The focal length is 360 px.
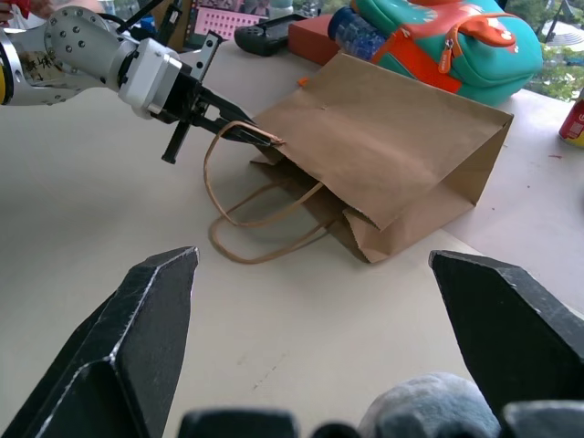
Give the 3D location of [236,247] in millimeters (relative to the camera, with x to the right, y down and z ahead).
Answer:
(-47, 25, 323)

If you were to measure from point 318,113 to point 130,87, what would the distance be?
7.36 inches

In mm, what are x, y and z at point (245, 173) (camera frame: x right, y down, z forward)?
(-48, -51, 405)

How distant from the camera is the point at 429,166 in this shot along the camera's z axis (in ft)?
1.017

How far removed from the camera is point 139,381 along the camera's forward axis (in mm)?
63

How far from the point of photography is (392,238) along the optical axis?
0.319 meters

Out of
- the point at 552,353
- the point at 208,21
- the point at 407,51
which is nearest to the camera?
the point at 552,353

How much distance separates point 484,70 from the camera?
0.438 metres

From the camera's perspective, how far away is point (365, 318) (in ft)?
0.902

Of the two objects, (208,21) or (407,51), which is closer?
(407,51)

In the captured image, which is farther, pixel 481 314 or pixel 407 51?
pixel 407 51

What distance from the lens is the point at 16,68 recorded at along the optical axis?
0.292 metres

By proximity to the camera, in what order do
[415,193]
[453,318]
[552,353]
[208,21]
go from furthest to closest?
[208,21], [415,193], [453,318], [552,353]

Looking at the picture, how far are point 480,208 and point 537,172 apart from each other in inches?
4.70

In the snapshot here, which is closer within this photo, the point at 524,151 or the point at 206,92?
the point at 206,92

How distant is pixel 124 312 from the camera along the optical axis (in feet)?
0.214

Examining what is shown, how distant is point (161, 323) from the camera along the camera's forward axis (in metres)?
0.075

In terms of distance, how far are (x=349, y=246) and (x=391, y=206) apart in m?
0.057

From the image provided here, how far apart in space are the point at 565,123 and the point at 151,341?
59.8 cm

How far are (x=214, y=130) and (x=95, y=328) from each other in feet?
0.943

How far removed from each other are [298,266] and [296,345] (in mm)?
73

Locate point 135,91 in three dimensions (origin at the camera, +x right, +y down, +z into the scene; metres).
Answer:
(-0.121, -0.101, 0.282)

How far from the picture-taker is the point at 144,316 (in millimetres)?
68
